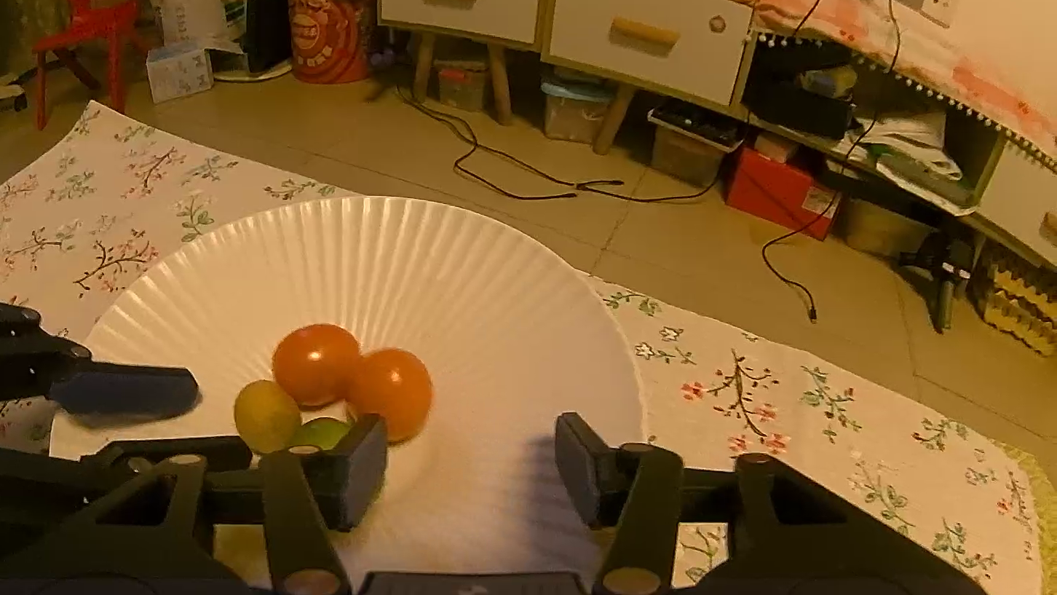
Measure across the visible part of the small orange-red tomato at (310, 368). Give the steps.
Physical size: about 3.2 cm
Edges: (297, 403), (329, 324)
Size in pixels = sqrt((329 - 297)^2 + (403 - 324)^2) = 85 px
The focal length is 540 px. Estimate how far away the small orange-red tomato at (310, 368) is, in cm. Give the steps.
Depth = focal length * physical size / size in pixels = 540 * 3.2 / 85 = 20.3 cm
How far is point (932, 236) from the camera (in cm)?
79.0
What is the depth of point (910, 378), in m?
0.663
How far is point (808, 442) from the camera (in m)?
0.197
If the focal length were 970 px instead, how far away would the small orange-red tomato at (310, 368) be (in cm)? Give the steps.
Depth = focal length * physical size / size in pixels = 970 * 3.2 / 85 = 36.5 cm
